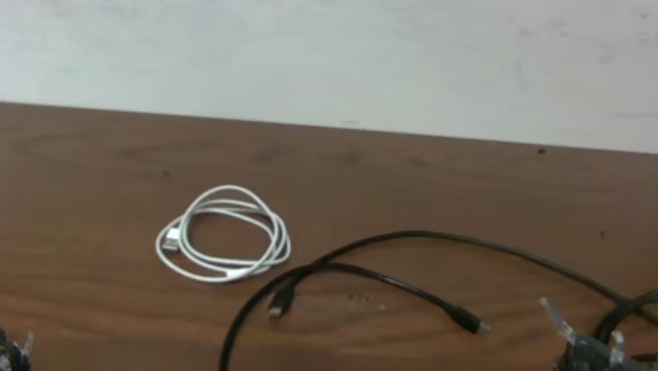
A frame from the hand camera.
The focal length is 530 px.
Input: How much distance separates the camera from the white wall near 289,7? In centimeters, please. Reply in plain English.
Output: It's about 55.5 centimeters away.
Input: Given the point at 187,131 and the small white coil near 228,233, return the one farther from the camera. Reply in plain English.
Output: I think the point at 187,131.
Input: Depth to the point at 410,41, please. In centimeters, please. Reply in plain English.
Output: The depth is 58.8 centimeters.
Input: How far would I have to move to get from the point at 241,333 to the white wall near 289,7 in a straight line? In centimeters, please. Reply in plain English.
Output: Around 36.3 centimeters, point to point.
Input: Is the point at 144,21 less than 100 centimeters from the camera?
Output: Yes.
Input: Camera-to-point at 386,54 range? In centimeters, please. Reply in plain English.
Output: Estimated at 59.2 centimeters.
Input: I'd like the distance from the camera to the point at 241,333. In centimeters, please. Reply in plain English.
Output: Roughly 32.5 centimeters from the viewpoint.
